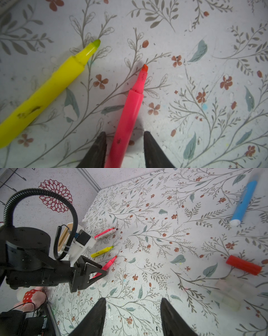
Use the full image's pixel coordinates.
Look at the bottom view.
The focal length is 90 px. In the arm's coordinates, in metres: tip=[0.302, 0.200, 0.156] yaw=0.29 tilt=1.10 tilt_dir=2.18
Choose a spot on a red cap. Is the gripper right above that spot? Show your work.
Red cap: pixel (244, 264)
Going straight down, the gripper lands at: (167, 306)
Error right in the picture ≈ 0.139 m
Error up in the picture ≈ 0.053 m
Picture right, in the arm's axes = (cos(yaw), sin(yaw)) = (cos(0.29), sin(0.29)) = (0.958, 0.286)
Picture up, in the arm's axes = (-sin(yaw), cos(yaw)) = (-0.286, 0.958)
Move = error right * picture right + error up * picture up = 0.139 * (0.958, 0.286) + 0.053 * (-0.286, 0.958) = (0.118, 0.091) m
Target = tip + move = (0.302, 0.200) + (0.118, 0.091) = (0.420, 0.291) m
Distance to move = sqrt(0.118^2 + 0.091^2) = 0.149 m
Lined up (within 0.02 m)? 0.149 >= 0.02, so no
